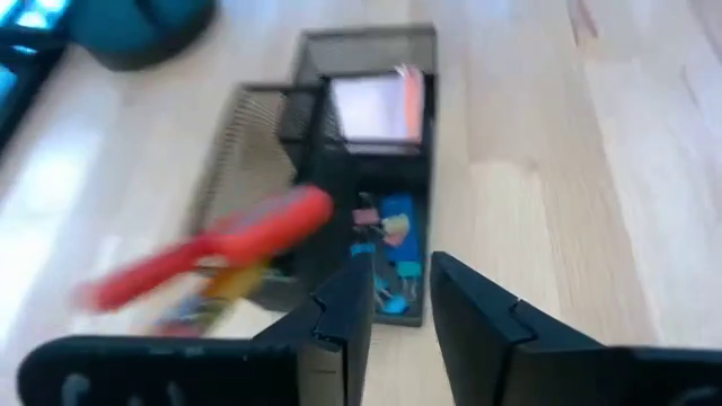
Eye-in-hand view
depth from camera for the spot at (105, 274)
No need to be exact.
273 millimeters
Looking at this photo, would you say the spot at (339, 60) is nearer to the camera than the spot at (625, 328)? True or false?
false
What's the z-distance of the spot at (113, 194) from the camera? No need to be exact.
306 millimeters
